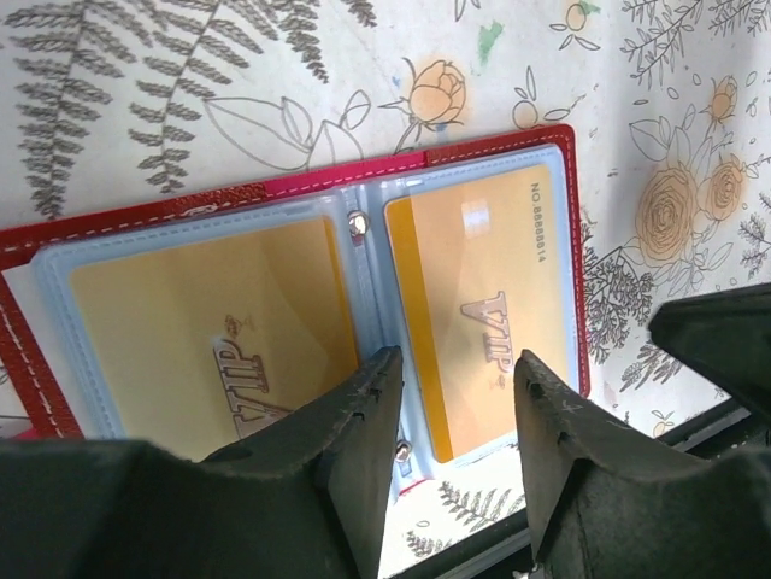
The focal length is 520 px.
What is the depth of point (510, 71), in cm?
15.6
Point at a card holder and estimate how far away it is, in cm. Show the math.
Pixel: (443, 282)
Edge pixels: (68, 399), (574, 297)
Size in the image = √((574 - 68)² + (399 - 297)²) = 516 px
Real size ≈ 14.9 cm
Distance from the camera = focal length · real size / size in the image = 520 · 14.9 / 516 = 15.0 cm
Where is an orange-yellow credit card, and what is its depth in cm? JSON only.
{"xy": [472, 229], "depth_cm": 15.6}
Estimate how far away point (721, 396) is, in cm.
27.6
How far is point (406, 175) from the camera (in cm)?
14.2
